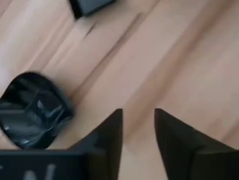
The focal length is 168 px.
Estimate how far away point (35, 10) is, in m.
0.225
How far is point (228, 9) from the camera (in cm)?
16.5
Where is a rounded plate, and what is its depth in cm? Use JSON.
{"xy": [33, 110], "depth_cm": 19.2}
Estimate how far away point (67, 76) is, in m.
0.203
